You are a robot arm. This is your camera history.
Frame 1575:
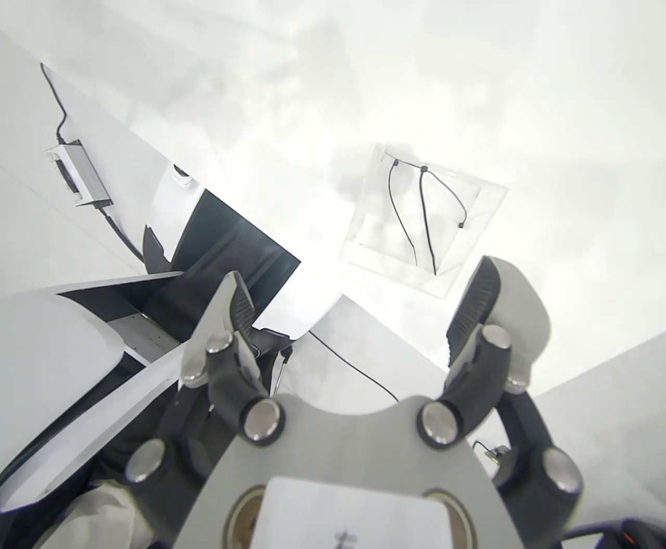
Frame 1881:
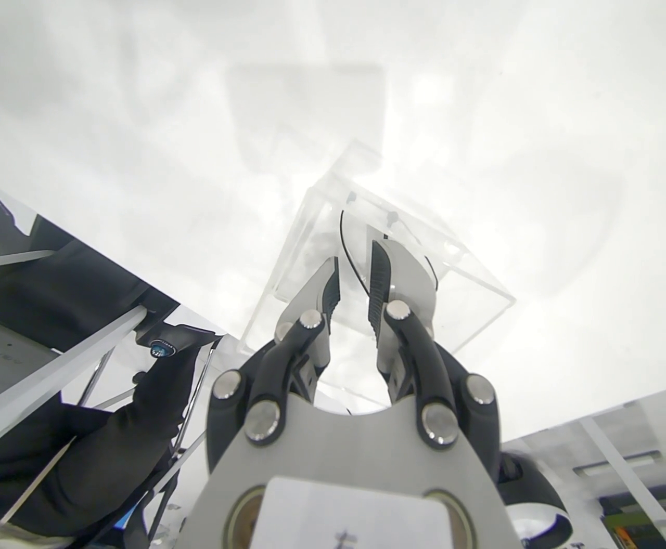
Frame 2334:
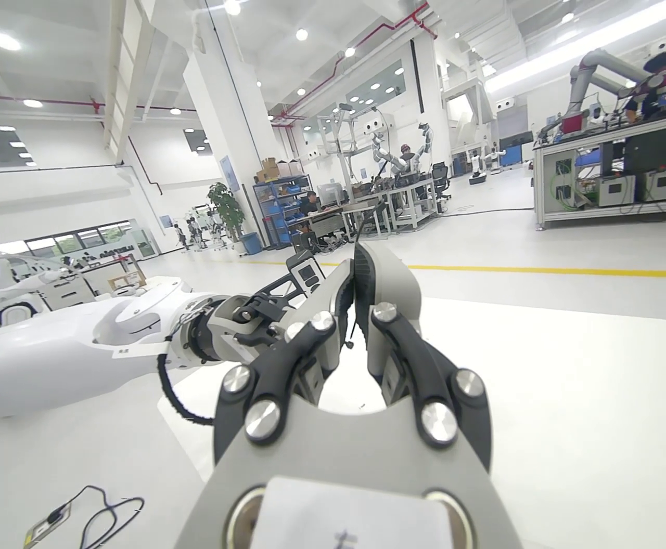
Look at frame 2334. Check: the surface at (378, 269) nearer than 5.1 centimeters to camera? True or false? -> False.
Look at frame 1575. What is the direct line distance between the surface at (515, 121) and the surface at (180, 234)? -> Around 76.8 centimeters.
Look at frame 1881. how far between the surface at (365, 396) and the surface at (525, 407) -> Around 13.7 centimeters.
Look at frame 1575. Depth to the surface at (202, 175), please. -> Around 23.5 centimeters.
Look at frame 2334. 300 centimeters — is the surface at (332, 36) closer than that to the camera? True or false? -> False.
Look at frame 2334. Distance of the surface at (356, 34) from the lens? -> Around 485.4 centimeters.
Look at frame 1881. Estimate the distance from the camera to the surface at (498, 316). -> Around 15.5 centimeters.
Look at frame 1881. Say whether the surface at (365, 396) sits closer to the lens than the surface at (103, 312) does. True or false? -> True.
